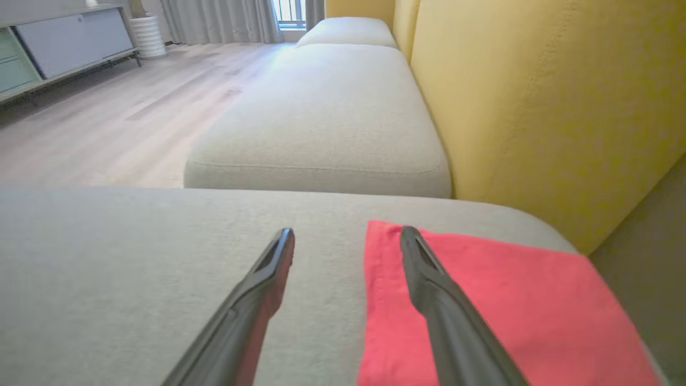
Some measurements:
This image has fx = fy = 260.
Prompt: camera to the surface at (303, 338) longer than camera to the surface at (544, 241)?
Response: No.

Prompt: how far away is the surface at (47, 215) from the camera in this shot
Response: 331 mm.

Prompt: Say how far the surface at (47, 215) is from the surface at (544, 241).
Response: 647 mm.

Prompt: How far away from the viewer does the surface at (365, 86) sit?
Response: 749 mm.

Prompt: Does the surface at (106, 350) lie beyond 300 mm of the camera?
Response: No.

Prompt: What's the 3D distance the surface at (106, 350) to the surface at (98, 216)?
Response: 207 mm.

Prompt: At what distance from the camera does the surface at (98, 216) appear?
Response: 328 mm.

